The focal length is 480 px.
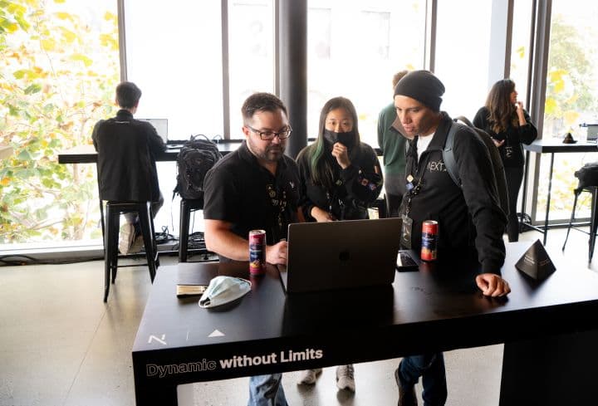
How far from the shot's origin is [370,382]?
2.48 metres

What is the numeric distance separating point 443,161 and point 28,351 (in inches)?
102

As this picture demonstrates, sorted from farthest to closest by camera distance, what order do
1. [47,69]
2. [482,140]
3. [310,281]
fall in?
[47,69]
[482,140]
[310,281]

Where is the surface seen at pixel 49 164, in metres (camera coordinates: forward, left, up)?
(4.52, 2.35, 0.36)

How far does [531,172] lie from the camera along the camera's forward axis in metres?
5.62

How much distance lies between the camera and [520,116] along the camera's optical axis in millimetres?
4355

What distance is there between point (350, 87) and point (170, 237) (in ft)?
8.06

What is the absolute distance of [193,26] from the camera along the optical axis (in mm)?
4664

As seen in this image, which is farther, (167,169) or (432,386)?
(167,169)

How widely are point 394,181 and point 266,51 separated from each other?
6.71ft

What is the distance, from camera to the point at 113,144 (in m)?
3.43

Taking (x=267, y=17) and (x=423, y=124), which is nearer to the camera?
(x=423, y=124)

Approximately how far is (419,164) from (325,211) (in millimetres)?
678

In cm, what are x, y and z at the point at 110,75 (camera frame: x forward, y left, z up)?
(454, 178, 120)

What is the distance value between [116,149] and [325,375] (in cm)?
214

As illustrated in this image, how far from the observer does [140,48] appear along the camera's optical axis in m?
4.58

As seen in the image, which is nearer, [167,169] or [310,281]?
[310,281]

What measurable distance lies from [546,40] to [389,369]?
14.7 ft

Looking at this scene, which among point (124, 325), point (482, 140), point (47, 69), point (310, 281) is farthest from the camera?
point (47, 69)

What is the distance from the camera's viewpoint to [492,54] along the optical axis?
18.1 ft

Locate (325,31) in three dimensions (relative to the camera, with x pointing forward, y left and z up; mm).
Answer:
(4988, -280, 1783)

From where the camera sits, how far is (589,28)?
5512mm

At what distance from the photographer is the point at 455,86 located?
18.3ft
